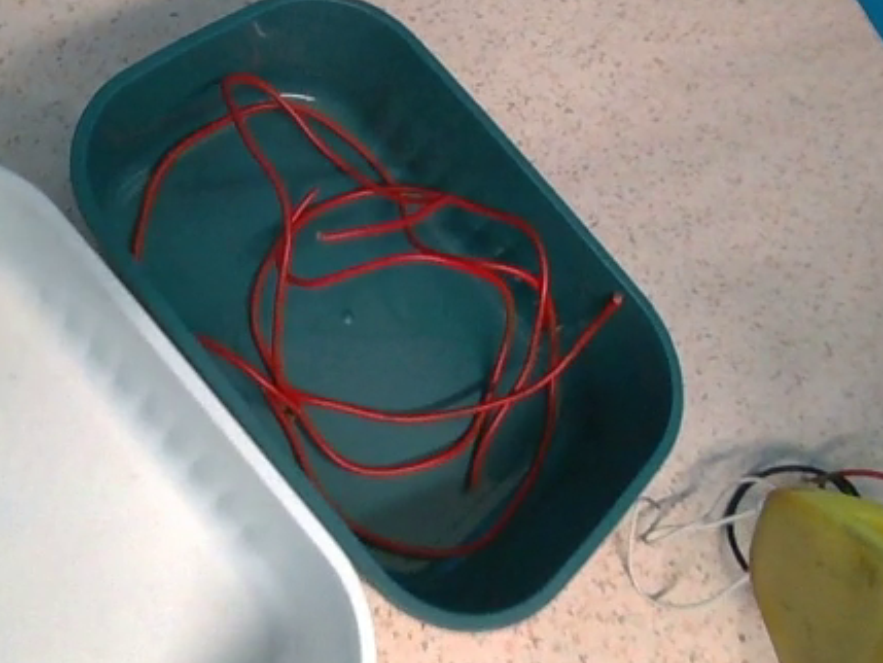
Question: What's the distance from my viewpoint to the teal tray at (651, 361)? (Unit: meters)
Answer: 0.329 m

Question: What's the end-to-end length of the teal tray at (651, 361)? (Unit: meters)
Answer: 0.245 m

